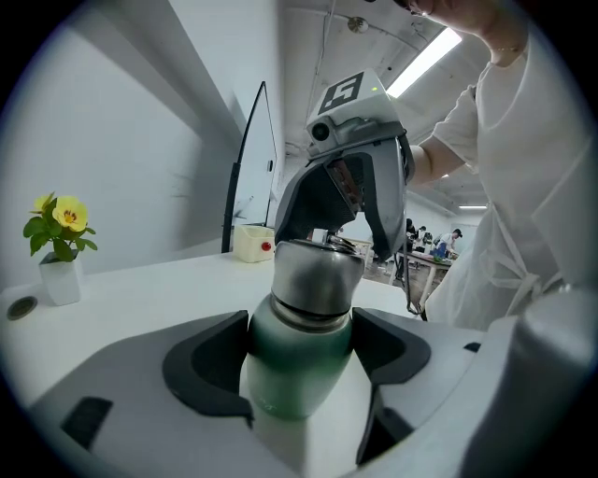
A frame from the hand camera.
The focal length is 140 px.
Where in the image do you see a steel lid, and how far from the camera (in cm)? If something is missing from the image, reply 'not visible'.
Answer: (317, 278), 8 centimetres
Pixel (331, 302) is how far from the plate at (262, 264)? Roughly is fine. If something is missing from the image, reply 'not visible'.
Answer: not visible
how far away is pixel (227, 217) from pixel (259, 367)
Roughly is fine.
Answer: 68 centimetres
